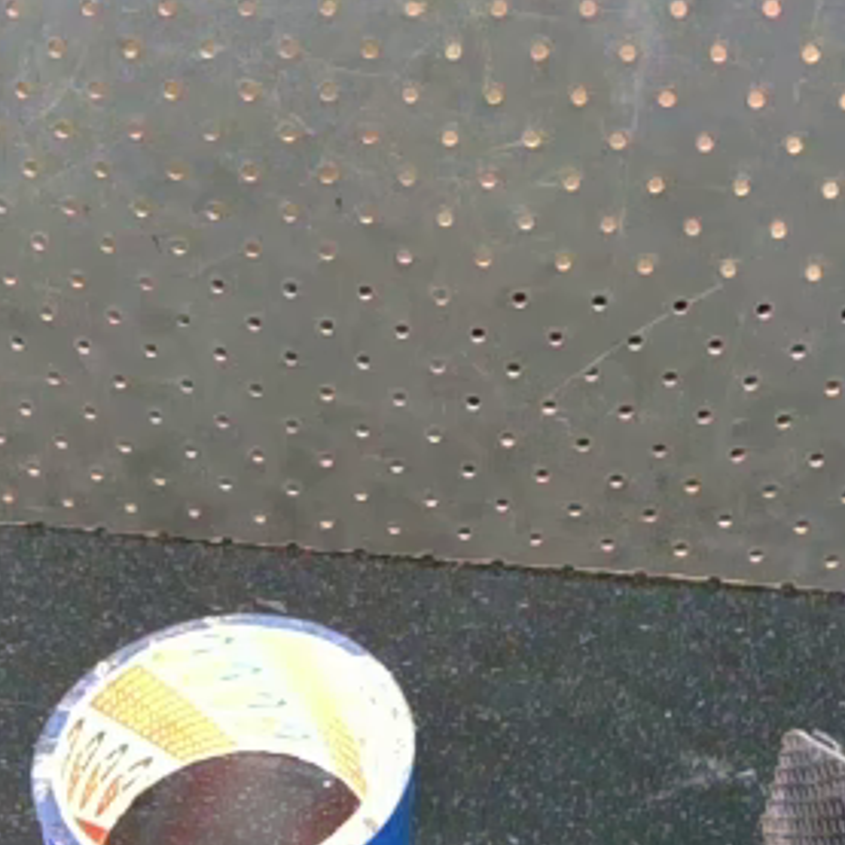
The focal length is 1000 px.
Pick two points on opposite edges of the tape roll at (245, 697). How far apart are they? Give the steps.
Actual size ≈ 8.2 cm
Opposite edges: (35, 799), (410, 799)
Size in pixels = 410 - 35 = 375 px
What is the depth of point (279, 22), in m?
0.307
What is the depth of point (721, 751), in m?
0.295
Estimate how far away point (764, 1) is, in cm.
28.0
